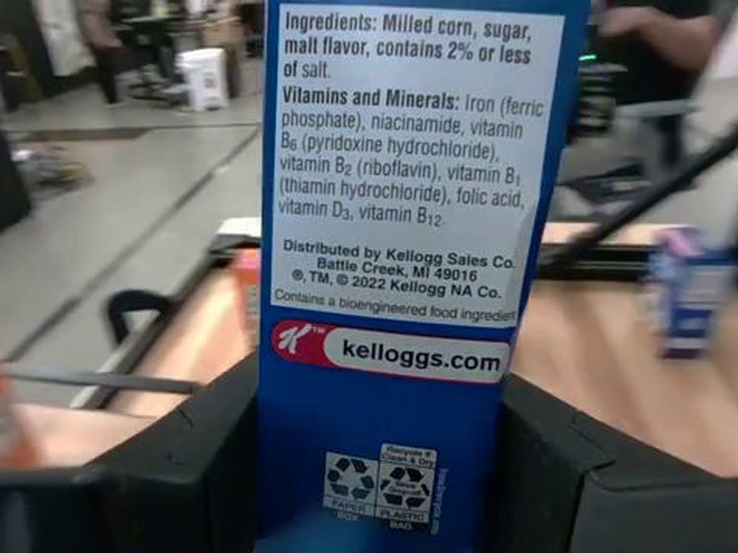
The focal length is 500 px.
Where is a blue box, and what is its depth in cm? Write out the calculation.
Location: (422, 87)
Edges: (262, 275), (530, 281)
Span in the image = √((530 − 262)² + (281 − 275)²) = 268 px
Physical span ≈ 3.8 cm
Depth = focal length × physical span ÷ span in the image = 500 × 3.8 ÷ 268 = 7.1 cm
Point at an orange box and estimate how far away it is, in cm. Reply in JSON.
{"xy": [247, 265], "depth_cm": 54.5}
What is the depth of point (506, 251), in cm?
6.9
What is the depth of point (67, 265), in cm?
278.7
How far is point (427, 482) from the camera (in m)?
0.078
